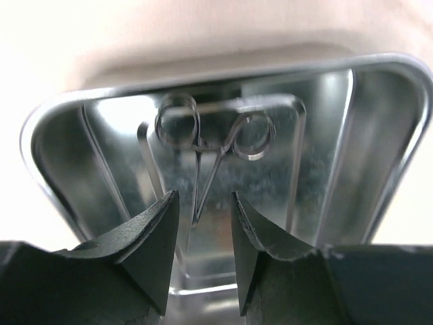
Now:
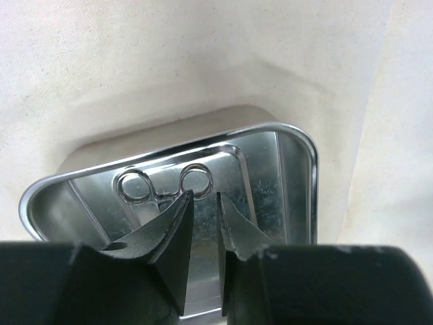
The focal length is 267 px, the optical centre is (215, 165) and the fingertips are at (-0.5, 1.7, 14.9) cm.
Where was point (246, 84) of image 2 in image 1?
[337, 11]
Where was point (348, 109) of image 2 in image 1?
out of view
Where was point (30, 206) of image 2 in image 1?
[38, 132]
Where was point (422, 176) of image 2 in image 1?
out of view
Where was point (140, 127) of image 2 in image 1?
[188, 54]
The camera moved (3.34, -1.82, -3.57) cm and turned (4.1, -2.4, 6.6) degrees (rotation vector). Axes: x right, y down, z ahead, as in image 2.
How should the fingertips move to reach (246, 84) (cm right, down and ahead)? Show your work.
In image 1: (337, 11)
Lens distortion: small
With the camera's turn undone = (337, 11) rotated by (-4.1, 2.4, -6.6) degrees = (328, 20)
Shift in x = 328 - 246 = 82 px
Pixels from centre = 328 - 215 = 113 px
Depth = (focal length · move right - pixels from centre · move ahead) / shift = (267 · 3.34 - 113 · (-3.57)) / 82 = (891.78 - (-403.41)) / 82 = 1295.19 / 82 = 15.8 cm
Right of the camera = (x - centre x) · depth / focal length = (246 - 215) · 15.8 / 267 = 1.8 cm
Down from the camera = (y - centre y) · depth / focal length = (84 - 165) · 15.8 / 267 = -4.8 cm
From the fingertips = (right, down, depth) - fingertips = (1.8, -4.8, 15.8) - (-0.5, 1.7, 14.9) = (2.3, -6.5, 0.9) cm
Between the fingers? no
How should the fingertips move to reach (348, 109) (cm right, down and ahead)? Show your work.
In image 1: out of view, so can't triangulate
Estimated depth ≈ 17.4 cm
Right of the camera = (x - centre x) · depth / focal length = (348 - 215) · 17.4 / 267 = 8.7 cm
Down from the camera = (y - centre y) · depth / focal length = (109 - 165) · 17.4 / 267 = -3.6 cm
From the fingertips = (right, down, depth) - fingertips = (8.7, -3.6, 17.4) - (-0.5, 1.7, 14.9) = (9.2, -5.3, 2.5) cm
Between the fingers? no
